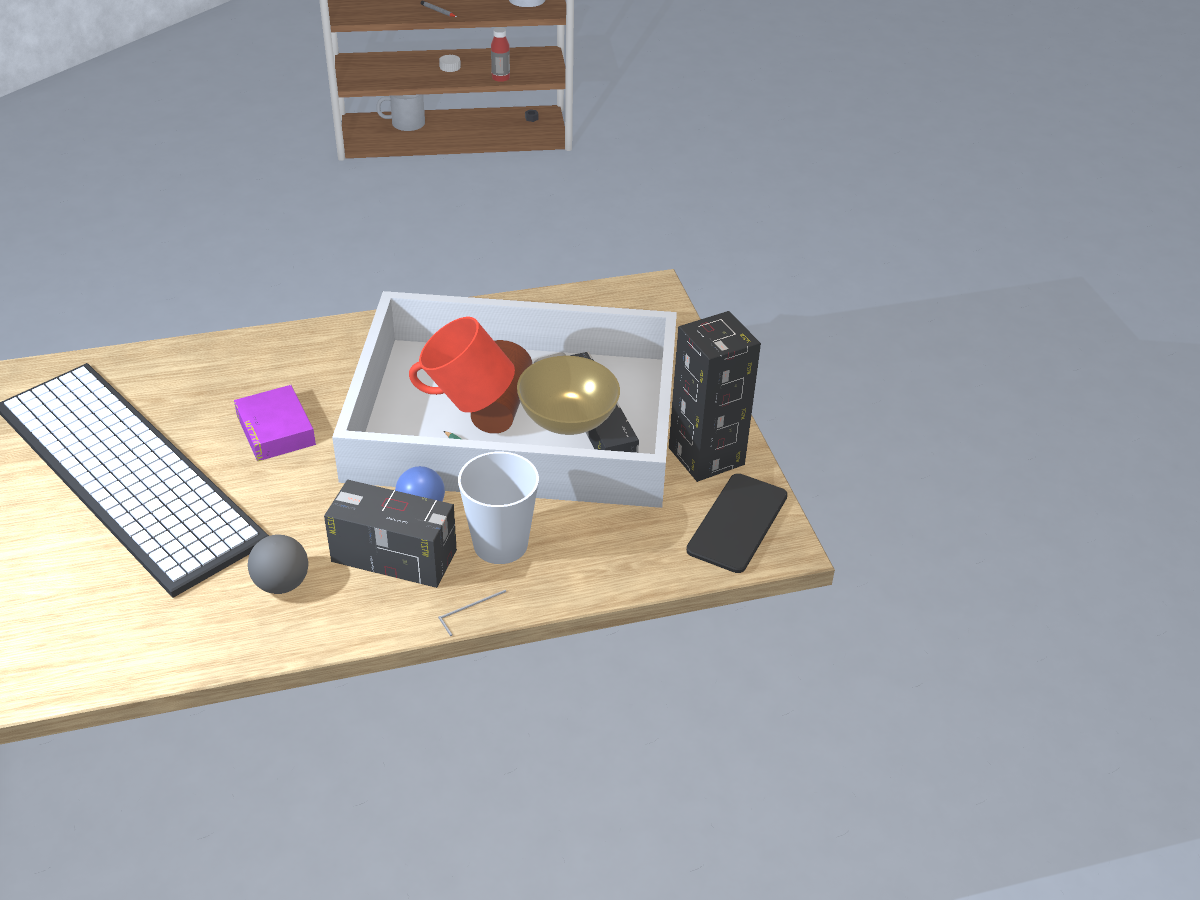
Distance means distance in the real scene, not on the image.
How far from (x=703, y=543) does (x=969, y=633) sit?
34.97 inches

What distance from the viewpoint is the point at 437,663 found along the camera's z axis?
88.11 inches

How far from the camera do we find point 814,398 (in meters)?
2.764

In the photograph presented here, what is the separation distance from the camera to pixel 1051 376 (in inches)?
111.67

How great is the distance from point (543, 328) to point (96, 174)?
1931mm

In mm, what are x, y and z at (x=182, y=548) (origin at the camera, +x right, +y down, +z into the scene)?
(-482, 114, 1575)

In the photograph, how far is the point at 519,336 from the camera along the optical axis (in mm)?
1870

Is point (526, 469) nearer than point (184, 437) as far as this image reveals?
Yes

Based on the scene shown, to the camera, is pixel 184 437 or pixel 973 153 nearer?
pixel 184 437

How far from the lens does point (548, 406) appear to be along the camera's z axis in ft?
5.681

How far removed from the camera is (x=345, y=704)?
85.52 inches

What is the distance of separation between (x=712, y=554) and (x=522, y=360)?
1.224ft

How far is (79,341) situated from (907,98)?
2235 millimetres

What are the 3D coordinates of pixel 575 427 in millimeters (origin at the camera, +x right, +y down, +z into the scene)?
(-30, -27, 1654)

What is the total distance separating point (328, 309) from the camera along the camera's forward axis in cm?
294.4

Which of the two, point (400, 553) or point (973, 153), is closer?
point (400, 553)

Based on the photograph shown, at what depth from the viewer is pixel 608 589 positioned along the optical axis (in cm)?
156.5
